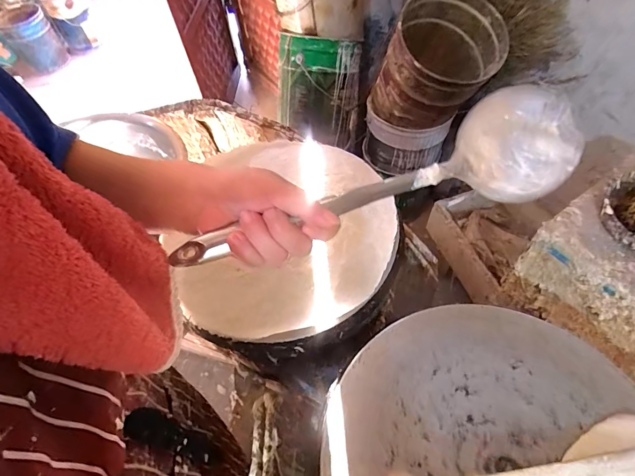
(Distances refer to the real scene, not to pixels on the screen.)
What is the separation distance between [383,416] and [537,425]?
0.556ft

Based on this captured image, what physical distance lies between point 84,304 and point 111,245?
2.15 inches

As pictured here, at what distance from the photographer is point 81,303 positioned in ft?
0.654

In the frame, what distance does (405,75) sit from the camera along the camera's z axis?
39.92 inches

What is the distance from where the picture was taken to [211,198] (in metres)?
0.285

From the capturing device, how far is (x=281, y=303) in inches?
20.95

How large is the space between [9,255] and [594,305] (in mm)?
695

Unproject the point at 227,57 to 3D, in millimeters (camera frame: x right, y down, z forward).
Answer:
(-554, -1116, 2309)

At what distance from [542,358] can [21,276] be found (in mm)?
513

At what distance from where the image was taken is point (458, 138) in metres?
0.342

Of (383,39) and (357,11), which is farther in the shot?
(383,39)

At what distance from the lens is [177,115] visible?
1137 millimetres

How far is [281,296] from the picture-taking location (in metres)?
0.538

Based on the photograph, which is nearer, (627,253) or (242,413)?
(627,253)

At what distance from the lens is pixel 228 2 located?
2263mm

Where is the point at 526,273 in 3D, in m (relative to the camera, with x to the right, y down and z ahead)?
(0.365, 0.062, 0.654)

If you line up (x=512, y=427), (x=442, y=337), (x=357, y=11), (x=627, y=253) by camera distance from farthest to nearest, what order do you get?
(x=357, y=11), (x=627, y=253), (x=442, y=337), (x=512, y=427)

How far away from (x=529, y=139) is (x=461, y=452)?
332 millimetres

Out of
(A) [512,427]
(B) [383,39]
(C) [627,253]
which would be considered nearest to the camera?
(A) [512,427]

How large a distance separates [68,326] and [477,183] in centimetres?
32.8

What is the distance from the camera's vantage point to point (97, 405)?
245 mm

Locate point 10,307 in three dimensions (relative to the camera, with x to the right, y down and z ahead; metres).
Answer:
(-0.143, 0.032, 0.174)

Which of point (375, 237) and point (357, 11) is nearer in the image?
point (375, 237)
